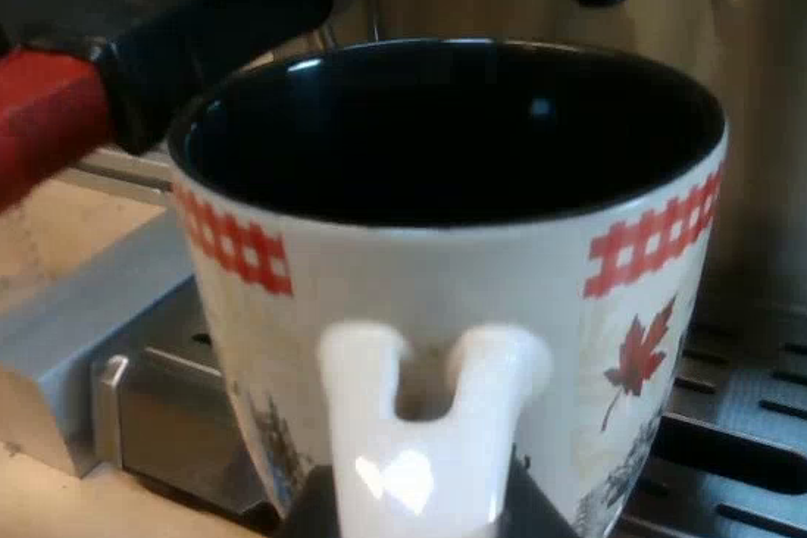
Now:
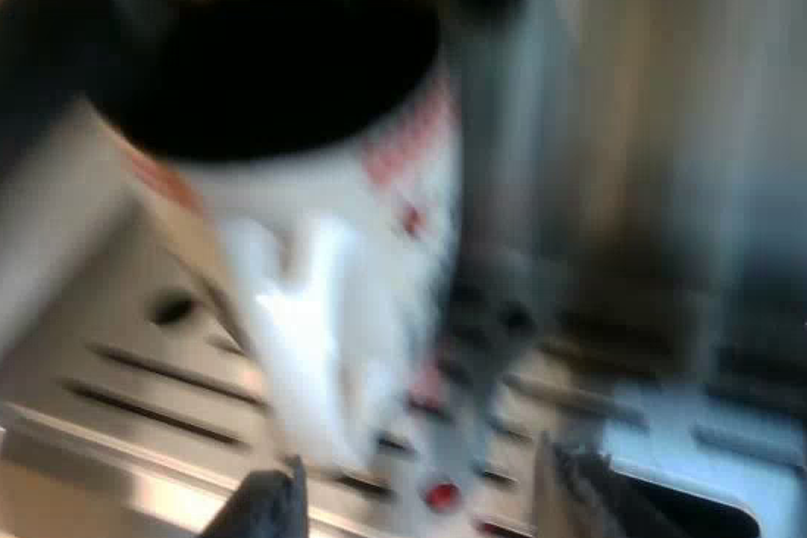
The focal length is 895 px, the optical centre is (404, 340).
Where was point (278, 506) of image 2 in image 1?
on the gripper
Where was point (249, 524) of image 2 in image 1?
on the gripper
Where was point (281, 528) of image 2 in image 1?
on the gripper
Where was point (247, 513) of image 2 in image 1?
on the gripper
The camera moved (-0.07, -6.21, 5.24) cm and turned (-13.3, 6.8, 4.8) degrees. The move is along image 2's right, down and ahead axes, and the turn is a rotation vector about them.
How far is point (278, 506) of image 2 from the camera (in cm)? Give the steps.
In image 1: it moves with the camera, so can't triangulate
Estimated depth ≈ 11.0 cm
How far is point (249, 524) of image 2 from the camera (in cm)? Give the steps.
In image 1: it moves with the camera, so can't triangulate
Estimated depth ≈ 10.2 cm
